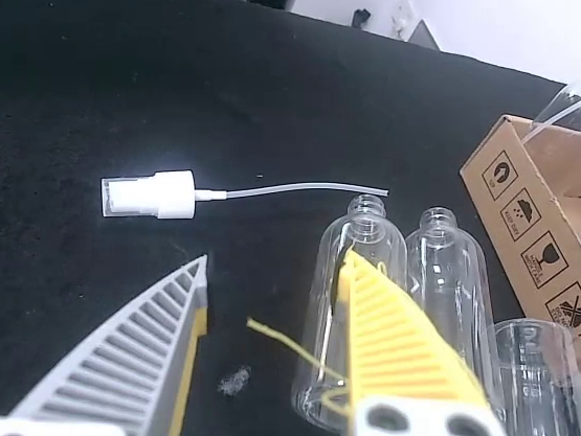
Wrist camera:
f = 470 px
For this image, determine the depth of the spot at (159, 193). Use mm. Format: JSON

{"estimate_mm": 222}

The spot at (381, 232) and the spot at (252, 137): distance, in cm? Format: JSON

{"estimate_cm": 11.1}

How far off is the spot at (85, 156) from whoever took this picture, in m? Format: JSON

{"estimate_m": 0.238}

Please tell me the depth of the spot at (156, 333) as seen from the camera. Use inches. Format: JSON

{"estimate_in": 3.9}

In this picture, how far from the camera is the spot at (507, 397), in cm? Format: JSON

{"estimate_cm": 19.1}

